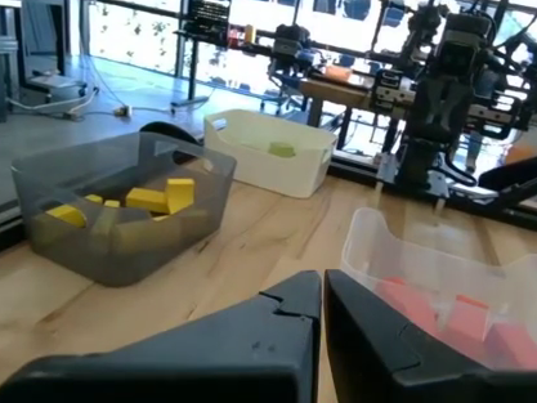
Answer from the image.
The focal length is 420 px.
width of the bin at (117, 245) in scene: 201 millimetres
camera range to the yellow block at (180, 186): 473 millimetres
Euclidean distance the yellow block at (180, 186) to the bin at (117, 245): 145 millimetres
